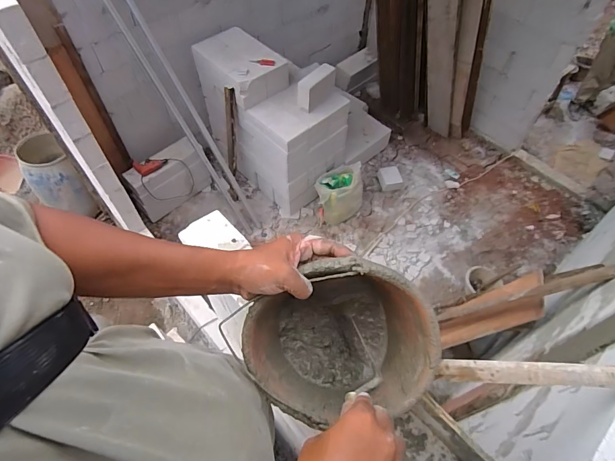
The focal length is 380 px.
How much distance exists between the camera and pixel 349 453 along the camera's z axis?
338 mm

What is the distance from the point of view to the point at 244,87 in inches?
93.21

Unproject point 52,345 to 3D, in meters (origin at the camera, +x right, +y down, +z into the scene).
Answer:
(-0.159, 0.072, 0.235)

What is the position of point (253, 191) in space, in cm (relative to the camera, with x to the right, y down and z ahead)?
(-42.2, -29.8, 293.7)

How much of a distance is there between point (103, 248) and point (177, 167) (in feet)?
7.877

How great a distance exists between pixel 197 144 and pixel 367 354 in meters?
2.460

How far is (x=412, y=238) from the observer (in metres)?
2.833

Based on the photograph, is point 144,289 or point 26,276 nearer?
point 26,276

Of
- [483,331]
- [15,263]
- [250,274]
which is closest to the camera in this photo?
[15,263]

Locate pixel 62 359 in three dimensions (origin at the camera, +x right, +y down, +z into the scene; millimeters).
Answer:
(-156, 82, 241)

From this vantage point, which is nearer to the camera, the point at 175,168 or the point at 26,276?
the point at 26,276

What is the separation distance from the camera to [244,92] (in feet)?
7.838

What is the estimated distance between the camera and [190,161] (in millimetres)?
2735

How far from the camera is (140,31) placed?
2171 mm

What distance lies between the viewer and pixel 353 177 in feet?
8.798

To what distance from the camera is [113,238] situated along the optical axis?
439mm

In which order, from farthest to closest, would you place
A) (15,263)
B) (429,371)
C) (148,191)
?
(148,191), (429,371), (15,263)

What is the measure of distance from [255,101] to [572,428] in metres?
2.247

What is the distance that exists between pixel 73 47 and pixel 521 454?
256.7 cm

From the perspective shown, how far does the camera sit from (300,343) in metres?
0.595

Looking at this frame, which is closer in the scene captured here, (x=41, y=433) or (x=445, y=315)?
(x=41, y=433)

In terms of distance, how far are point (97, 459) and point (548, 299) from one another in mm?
1872

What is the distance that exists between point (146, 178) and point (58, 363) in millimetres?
2592
